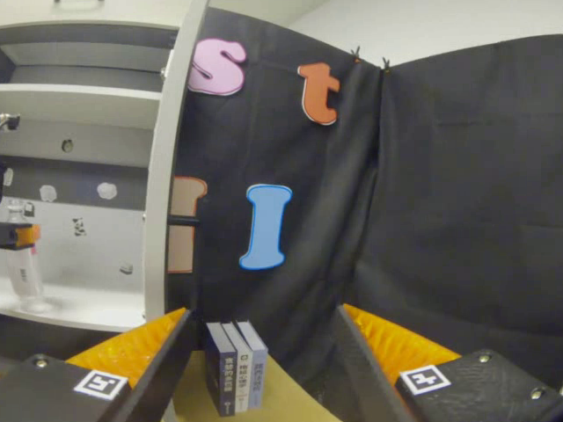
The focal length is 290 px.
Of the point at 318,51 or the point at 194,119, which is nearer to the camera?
the point at 194,119

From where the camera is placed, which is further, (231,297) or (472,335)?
(231,297)

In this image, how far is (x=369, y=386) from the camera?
0.09 metres

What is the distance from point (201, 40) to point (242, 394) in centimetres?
109.9

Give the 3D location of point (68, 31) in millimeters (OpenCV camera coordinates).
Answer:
(-397, -380, 310)

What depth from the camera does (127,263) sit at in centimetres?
64.8

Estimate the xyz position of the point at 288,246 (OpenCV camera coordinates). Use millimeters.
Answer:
(22, 132, 914)

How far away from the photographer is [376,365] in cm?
9.1

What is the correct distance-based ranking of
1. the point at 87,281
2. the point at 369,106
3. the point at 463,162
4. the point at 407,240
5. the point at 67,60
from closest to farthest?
1. the point at 67,60
2. the point at 87,281
3. the point at 463,162
4. the point at 407,240
5. the point at 369,106

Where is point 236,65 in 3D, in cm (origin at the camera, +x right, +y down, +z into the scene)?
(-13.2, -50.1, 75.0)

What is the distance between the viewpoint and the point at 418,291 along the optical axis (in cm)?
77.9

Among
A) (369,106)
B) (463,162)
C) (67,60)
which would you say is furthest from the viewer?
(369,106)

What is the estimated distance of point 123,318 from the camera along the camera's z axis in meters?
0.45

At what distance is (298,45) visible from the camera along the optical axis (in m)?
0.85

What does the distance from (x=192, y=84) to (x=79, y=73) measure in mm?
326

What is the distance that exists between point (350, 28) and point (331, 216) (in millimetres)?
1285

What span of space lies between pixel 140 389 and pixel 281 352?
1.02m

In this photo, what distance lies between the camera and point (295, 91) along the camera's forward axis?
33.64 inches

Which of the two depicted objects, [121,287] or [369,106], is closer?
[121,287]

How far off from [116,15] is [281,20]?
2075 mm

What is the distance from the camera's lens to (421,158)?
83.8cm

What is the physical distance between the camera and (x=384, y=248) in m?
0.91

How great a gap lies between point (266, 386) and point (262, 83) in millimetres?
1048
